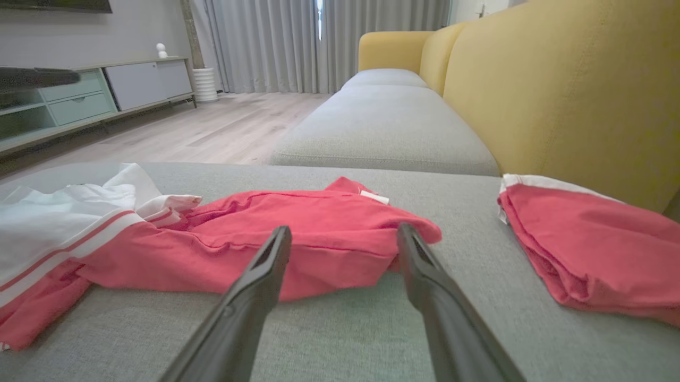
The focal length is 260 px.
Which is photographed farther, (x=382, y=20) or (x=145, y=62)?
(x=382, y=20)

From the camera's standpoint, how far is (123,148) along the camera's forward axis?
170.4cm

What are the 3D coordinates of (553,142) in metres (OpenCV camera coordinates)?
(0.397, -0.129, 0.477)

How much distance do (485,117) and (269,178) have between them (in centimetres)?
66.4

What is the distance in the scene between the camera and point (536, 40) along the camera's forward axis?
0.52m

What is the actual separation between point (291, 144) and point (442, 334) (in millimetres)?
626

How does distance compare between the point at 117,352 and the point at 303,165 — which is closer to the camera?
the point at 117,352

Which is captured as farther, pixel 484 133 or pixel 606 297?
pixel 484 133

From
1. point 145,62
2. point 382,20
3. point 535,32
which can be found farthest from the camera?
point 382,20

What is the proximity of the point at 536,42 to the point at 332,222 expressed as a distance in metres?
0.62

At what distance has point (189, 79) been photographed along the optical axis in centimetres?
264.4

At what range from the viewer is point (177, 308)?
197mm

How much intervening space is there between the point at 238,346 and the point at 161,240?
0.18m

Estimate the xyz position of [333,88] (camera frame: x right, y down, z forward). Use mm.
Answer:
(-87, -1630, 3426)

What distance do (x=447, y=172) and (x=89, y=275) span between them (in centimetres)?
57.9

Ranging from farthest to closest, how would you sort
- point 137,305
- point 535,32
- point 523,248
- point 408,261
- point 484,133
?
point 484,133, point 535,32, point 523,248, point 137,305, point 408,261

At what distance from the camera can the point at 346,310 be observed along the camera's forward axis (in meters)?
0.19

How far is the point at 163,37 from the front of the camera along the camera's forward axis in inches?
102.86

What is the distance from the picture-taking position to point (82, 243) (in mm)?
195

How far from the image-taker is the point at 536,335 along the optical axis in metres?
0.18

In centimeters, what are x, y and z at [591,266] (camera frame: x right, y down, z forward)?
(19.8, 4.3, 19.9)

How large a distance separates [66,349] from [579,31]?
74.9 cm

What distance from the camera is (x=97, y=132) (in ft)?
6.72
